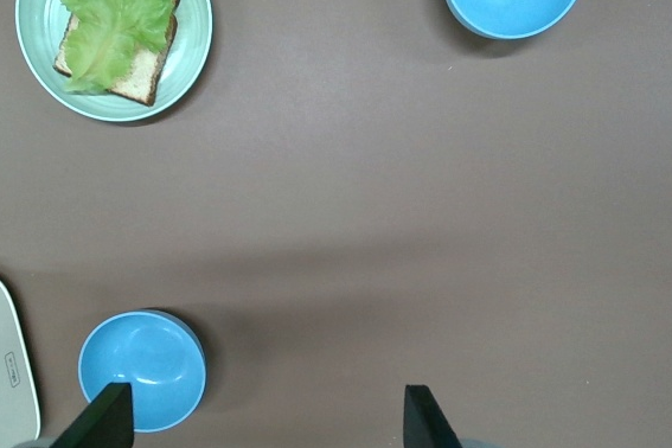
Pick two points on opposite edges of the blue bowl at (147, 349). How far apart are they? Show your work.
True size ≈ 13.6 cm
Opposite edges: (91, 333), (198, 401)
Size in the image = sqrt((198 - 91)^2 + (401 - 333)^2) = 127 px
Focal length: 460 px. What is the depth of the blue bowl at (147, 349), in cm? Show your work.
Depth = focal length * true size / size in the image = 460 * 13.6 / 127 = 49.3 cm
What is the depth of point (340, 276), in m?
0.52
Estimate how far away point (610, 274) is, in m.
0.52
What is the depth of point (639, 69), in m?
0.49
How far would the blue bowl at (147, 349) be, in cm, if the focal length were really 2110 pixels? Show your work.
Depth = focal length * true size / size in the image = 2110 * 13.6 / 127 = 226.0 cm
